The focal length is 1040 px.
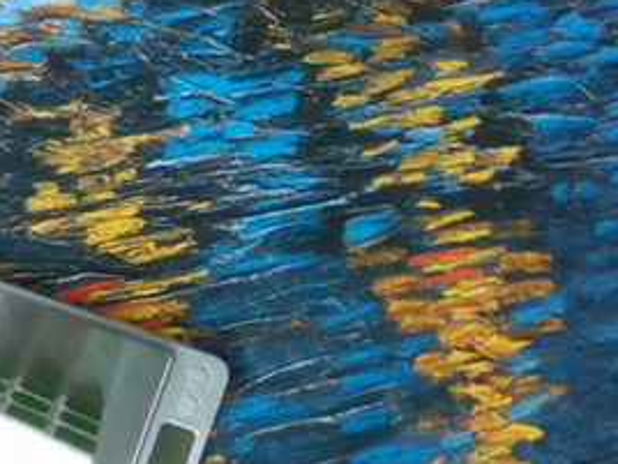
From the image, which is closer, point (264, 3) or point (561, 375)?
point (264, 3)

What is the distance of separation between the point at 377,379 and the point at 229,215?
0.091 m

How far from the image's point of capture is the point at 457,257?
43.9 cm

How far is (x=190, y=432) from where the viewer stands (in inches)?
16.41

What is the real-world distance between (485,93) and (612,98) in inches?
2.10

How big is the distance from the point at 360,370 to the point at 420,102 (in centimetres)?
11.2

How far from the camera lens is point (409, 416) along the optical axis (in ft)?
1.447

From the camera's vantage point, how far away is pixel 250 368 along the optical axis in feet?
1.405

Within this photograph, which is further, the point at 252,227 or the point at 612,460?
the point at 612,460

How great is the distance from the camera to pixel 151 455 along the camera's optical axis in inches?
16.33

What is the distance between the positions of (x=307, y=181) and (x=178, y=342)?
0.084 m

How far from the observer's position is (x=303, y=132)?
1.395 feet

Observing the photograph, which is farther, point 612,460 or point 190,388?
point 612,460

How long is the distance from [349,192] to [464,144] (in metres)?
0.051

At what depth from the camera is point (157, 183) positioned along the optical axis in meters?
0.417

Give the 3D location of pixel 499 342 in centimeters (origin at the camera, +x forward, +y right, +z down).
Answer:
(44.5, 7.8, 4.6)

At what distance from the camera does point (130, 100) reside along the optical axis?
41.3cm

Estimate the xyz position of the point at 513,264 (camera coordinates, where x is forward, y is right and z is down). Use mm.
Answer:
(443, 83, 13)

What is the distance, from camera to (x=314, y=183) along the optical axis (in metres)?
0.427

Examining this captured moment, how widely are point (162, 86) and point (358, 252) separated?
105 millimetres

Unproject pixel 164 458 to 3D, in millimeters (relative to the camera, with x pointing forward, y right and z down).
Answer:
(416, -58, 91)
